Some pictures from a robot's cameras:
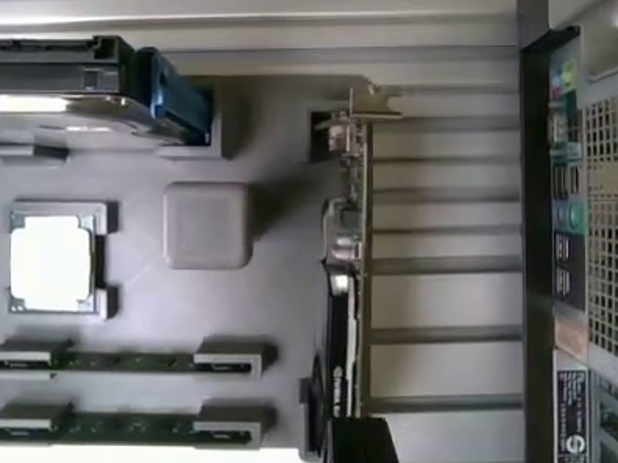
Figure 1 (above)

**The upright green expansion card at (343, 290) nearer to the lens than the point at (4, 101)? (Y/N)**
N

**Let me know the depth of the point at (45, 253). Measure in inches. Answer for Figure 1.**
approximately 13.0 inches

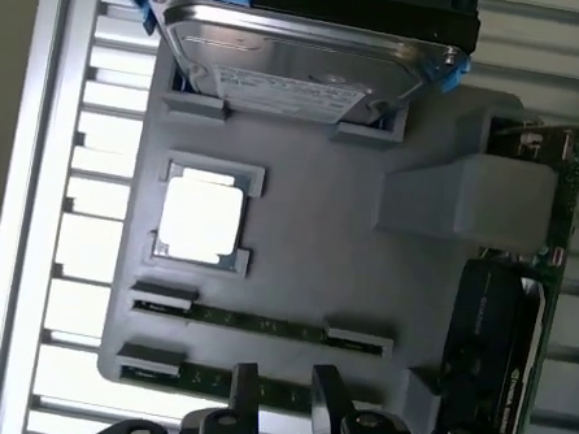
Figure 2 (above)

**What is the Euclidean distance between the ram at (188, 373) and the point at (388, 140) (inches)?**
approximately 6.6 inches

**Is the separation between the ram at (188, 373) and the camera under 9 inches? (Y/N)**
N

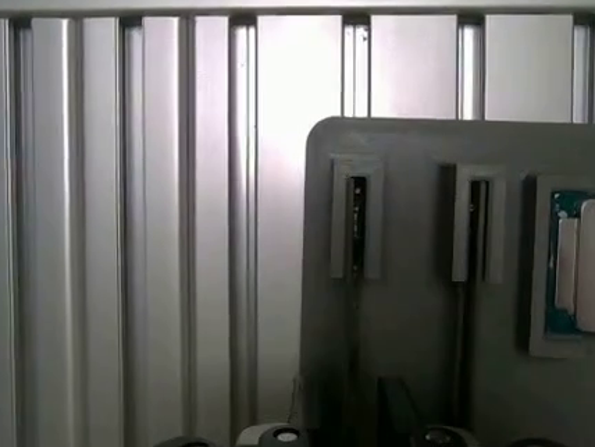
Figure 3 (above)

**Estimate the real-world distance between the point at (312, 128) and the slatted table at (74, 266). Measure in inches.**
approximately 3.8 inches

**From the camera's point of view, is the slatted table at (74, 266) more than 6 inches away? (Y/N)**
Y

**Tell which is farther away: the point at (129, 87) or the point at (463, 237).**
the point at (129, 87)

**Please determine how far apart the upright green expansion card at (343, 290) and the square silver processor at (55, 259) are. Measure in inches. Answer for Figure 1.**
approximately 6.4 inches

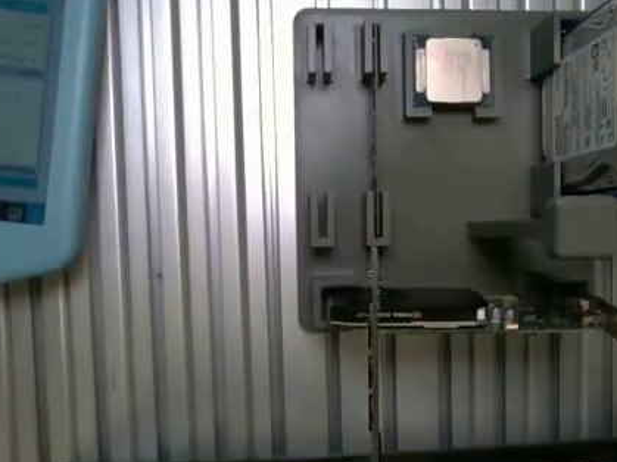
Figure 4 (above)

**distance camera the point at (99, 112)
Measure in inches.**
approximately 15.6 inches

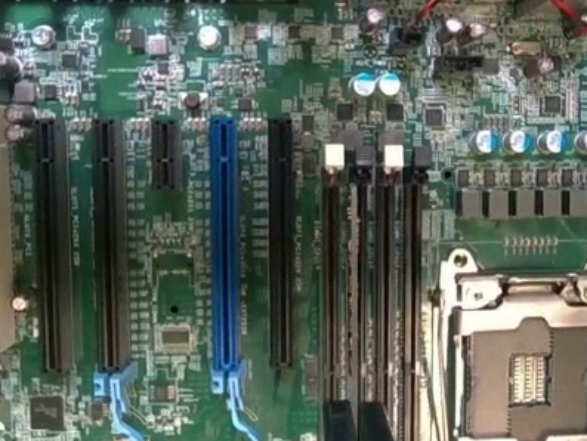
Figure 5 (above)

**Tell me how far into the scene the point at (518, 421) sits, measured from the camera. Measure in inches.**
approximately 8.8 inches

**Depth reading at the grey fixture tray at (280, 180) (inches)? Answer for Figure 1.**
approximately 13.4 inches

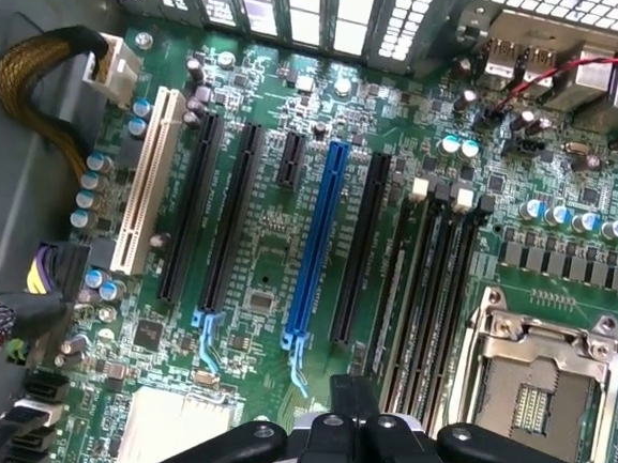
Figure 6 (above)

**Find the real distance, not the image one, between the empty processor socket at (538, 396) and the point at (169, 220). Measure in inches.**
approximately 7.6 inches

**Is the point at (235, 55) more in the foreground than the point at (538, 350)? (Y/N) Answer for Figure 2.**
Y

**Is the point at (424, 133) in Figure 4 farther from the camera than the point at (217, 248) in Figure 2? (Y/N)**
Y

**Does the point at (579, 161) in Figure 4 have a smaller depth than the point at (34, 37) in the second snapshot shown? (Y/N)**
N

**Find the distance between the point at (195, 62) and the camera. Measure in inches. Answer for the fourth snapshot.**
approximately 15.7 inches

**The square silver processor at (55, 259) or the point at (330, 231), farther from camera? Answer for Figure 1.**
the square silver processor at (55, 259)

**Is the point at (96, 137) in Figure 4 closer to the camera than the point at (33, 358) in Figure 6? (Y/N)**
N

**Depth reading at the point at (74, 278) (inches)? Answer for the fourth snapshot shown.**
approximately 15.5 inches

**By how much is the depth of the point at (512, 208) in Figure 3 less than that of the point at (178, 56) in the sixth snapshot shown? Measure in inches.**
1.1 inches

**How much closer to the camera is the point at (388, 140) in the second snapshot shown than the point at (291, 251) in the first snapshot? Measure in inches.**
3.0 inches

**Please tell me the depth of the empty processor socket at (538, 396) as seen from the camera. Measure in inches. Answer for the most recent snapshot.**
approximately 7.7 inches

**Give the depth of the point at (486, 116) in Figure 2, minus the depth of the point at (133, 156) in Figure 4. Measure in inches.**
-5.0 inches

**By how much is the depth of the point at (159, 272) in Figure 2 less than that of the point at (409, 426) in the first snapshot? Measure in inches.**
2.4 inches

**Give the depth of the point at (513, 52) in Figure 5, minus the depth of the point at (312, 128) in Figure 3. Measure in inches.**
1.1 inches

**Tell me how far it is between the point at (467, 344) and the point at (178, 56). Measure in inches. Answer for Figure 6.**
approximately 7.7 inches

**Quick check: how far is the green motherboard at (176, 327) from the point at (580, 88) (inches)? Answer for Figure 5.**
approximately 7.0 inches

